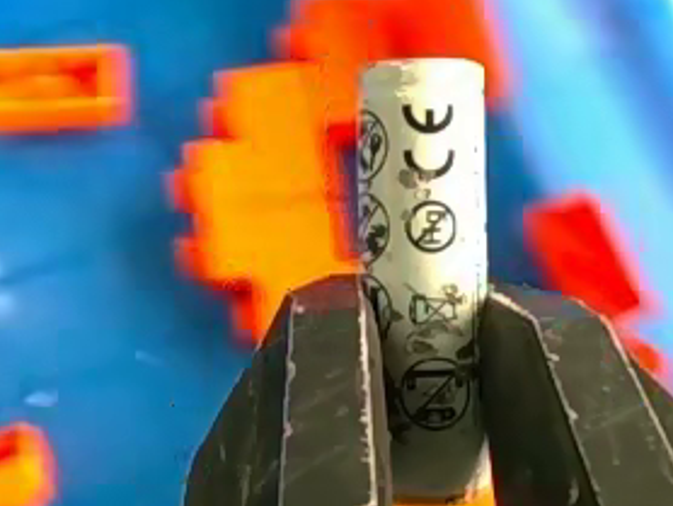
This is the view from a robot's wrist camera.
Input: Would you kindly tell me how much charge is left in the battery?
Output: Sorry, the photo can't show that
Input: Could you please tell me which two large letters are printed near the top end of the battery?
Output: The letters CE
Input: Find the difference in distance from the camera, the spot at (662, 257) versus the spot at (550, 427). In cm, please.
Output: 12.3
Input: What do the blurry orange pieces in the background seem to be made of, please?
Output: They seem to be made of plastic.
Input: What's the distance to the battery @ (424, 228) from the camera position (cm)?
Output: 10.1
